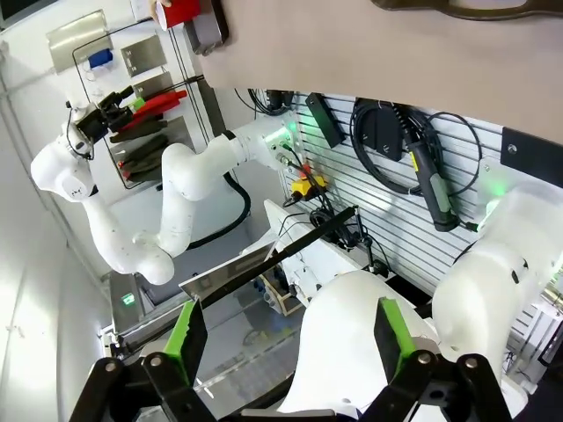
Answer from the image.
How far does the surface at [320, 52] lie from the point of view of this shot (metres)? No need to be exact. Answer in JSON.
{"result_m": 0.5}
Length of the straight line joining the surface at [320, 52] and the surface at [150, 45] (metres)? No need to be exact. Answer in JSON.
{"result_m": 4.4}
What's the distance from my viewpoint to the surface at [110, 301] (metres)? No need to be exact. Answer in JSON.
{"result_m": 4.1}
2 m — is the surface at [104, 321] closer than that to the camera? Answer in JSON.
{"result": false}
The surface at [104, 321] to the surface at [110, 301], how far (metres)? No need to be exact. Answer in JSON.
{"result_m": 0.7}
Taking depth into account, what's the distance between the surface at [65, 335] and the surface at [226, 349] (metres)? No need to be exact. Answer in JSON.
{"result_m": 2.1}
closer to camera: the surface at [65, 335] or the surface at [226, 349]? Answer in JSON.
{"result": "surface at [65, 335]"}
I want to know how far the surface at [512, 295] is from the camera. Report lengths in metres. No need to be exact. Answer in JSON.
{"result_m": 0.3}
